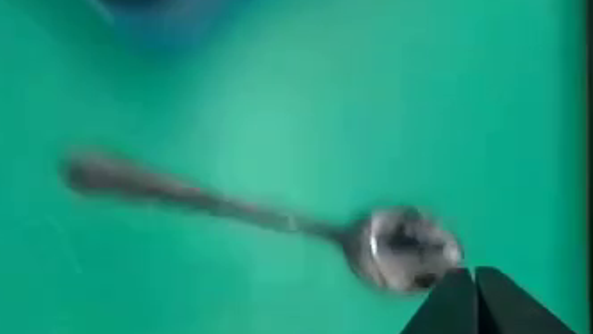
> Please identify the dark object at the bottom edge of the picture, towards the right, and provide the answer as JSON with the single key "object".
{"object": "gripper jaws"}
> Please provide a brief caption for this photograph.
Metal spoon on a green surface
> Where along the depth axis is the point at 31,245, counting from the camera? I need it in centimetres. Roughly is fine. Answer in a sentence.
I'd say 24 centimeters.
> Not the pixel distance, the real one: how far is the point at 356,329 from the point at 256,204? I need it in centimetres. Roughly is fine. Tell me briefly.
About 7 centimeters, straight-line.
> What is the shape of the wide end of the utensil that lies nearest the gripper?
The wide end is a rounded, oval bowl.
